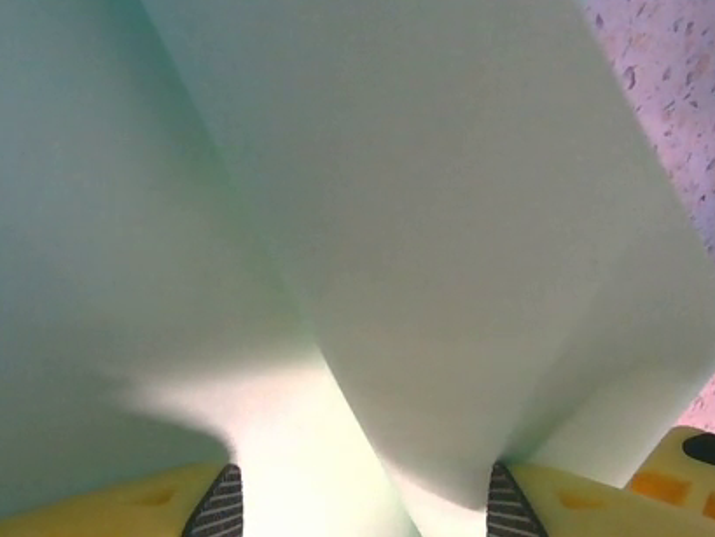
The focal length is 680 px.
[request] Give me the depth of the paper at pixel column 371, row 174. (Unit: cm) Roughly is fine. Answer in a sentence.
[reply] Relative to the camera, the paper at pixel column 371, row 174 sits at a depth of 7 cm.
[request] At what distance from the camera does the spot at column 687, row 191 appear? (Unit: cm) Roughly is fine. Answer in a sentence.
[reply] From where the picture was taken, the spot at column 687, row 191 is about 14 cm away.
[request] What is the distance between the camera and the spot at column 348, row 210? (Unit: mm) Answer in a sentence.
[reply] The spot at column 348, row 210 appears at a camera distance of 77 mm.
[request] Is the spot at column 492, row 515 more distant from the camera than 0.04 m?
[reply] yep
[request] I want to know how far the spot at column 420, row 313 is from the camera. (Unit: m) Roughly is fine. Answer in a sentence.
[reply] In this image, the depth of the spot at column 420, row 313 is roughly 0.09 m.
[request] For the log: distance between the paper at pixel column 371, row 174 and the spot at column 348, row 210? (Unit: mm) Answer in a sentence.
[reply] Taking depth into account, the paper at pixel column 371, row 174 and the spot at column 348, row 210 are 5 mm apart.
